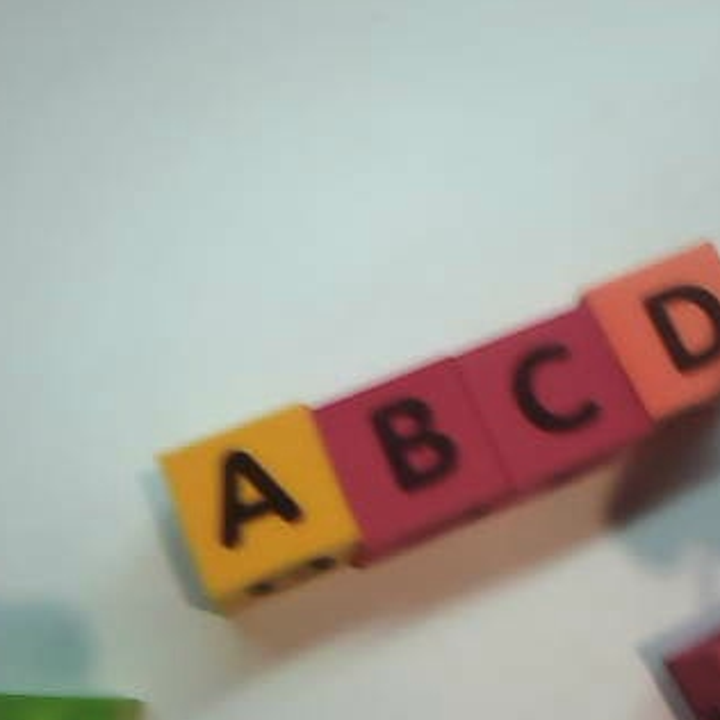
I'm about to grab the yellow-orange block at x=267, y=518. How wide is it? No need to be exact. 49 mm
